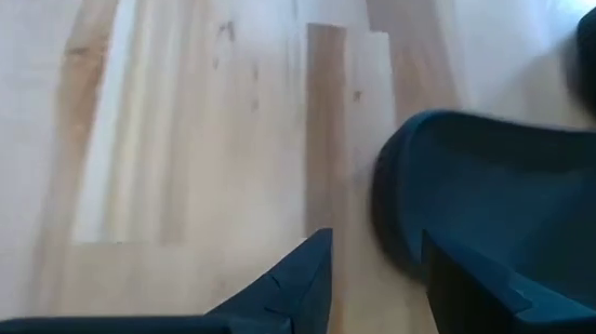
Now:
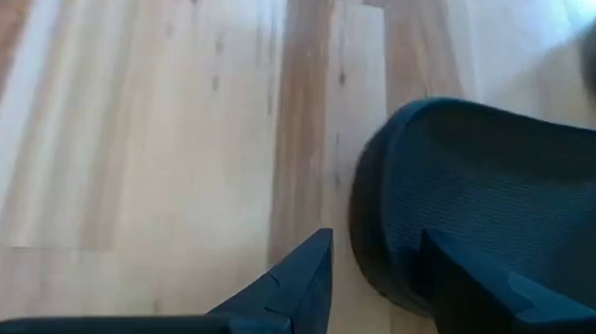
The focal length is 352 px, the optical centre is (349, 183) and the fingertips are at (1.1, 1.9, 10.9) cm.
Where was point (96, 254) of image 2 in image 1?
[172, 248]
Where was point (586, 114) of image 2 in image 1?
[567, 111]
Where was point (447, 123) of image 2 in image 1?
[448, 131]
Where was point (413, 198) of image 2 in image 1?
[421, 193]
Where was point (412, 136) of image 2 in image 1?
[419, 144]
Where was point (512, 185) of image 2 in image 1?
[503, 176]
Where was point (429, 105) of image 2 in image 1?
[431, 117]
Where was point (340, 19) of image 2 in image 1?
[352, 45]
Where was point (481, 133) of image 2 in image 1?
[476, 134]
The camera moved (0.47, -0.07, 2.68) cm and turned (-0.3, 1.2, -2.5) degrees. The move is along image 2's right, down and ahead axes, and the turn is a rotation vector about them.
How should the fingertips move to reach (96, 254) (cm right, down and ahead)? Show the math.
In image 1: (172, 248)
Lens distortion: small
Without the rotation = (172, 248) rotated by (0.3, -1.2, 2.5) degrees = (160, 239)
Disparity in x = 160 - 96 = 64 px
Pixels from centre = 160 - 349 = -189 px
Depth = (focal length * move right - pixels from centre * move ahead) / disparity = (352 * 0.47 - (-189) * 2.68) / 64 = (165.44 - (-506.52)) / 64 = 671.96 / 64 = 10.5 cm
Right of the camera = (x - centre x) * depth / focal length = (96 - 349) * 10.5 / 352 = -7.5 cm
Down from the camera = (y - centre y) * depth / focal length = (254 - 183) * 10.5 / 352 = 2.1 cm
From the fingertips = (right, down, depth) - fingertips = (-7.5, 2.1, 10.5) - (1.1, 1.9, 10.9) = (-8.6, 0.2, -0.4) cm
Would closing now pinch that exact spot? no
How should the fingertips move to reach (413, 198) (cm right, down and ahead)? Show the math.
In image 1: (421, 193)
Lens distortion: small
Without the rotation = (421, 193) rotated by (0.3, -1.2, 2.5) degrees = (413, 194)
Disparity in y = 194 - 198 = -4 px, too small to triangulate
Depth by eye ~ 12.3 cm
Right of the camera = (x - centre x) * depth / focal length = (413 - 349) * 12.3 / 352 = 2.2 cm
Down from the camera = (y - centre y) * depth / focal length = (198 - 183) * 12.3 / 352 = 0.5 cm
From the fingertips = (right, down, depth) - fingertips = (2.2, 0.5, 12.3) - (1.1, 1.9, 10.9) = (1.1, -1.4, 1.4) cm
Would closing now pinch that exact spot? no
